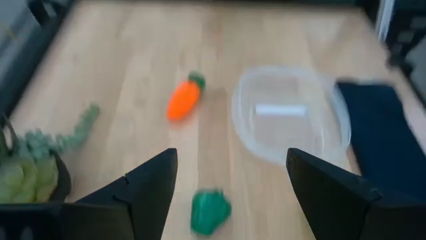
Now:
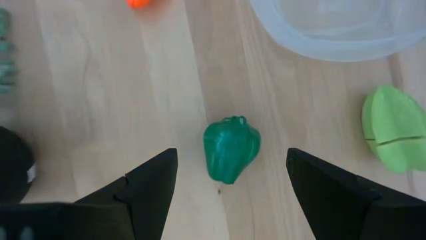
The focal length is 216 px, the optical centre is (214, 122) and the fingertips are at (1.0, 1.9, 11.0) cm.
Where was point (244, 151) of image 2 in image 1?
[218, 210]
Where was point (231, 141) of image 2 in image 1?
[211, 202]
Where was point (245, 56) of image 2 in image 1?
[229, 155]
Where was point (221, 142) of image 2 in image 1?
[204, 200]
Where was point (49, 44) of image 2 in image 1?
[112, 128]
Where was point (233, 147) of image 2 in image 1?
[211, 206]
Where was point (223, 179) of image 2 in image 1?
[200, 230]
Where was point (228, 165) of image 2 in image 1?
[206, 218]
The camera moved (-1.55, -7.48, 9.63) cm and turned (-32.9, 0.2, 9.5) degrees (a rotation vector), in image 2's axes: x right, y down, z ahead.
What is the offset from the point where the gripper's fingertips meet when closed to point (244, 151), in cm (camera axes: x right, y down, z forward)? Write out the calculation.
Match in image 1: (218, 210)
Lens distortion: small
Corrected for the turn = (218, 210) rotated by (32.9, -0.2, -9.5) degrees = (221, 80)
Parallax in y = 80 − 151 = -71 px
Pixels from centre = 80 − 122 = -42 px
Depth = (focal length × move down − pixels from centre × move ahead) / parallax = (216 × (-7.48) − (-42) × 9.63) / (-71) = (-1615.68 − (-404.46)) / (-71) = -1211.22 / (-71) = 17.1 cm
Right of the camera = (x − centre x) × depth / focal length = (244 − 214) × 17.1 / 216 = 2.4 cm
Down from the camera = (y − centre y) × depth / focal length = (151 − 122) × 17.1 / 216 = 2.3 cm
Offset = (right, down, depth) − fingertips = (2.4, 2.3, 17.1) − (1.0, 1.9, 11.0) = (1.4, 0.4, 6.1) cm
Between the fingers? no
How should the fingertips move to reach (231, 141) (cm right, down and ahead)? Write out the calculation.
Match in image 1: (211, 202)
Lens distortion: small
Corrected for the turn = (211, 202) rotated by (32.9, -0.2, -9.5) degrees = (213, 74)
Parallax in y = 74 − 141 = -67 px
Pixels from centre = 74 − 122 = -48 px
Depth = (focal length × move down − pixels from centre × move ahead) / parallax = (216 × (-7.48) − (-48) × 9.63) / (-67) = (-1615.68 − (-462.24)) / (-67) = -1153.44 / (-67) = 17.2 cm
Right of the camera = (x − centre x) × depth / focal length = (231 − 214) × 17.2 / 216 = 1.4 cm
Down from the camera = (y − centre y) × depth / focal length = (141 − 122) × 17.2 / 216 = 1.5 cm
Offset = (right, down, depth) − fingertips = (1.4, 1.5, 17.2) − (1.0, 1.9, 11.0) = (0.4, -0.4, 6.2) cm
Between the fingers? no
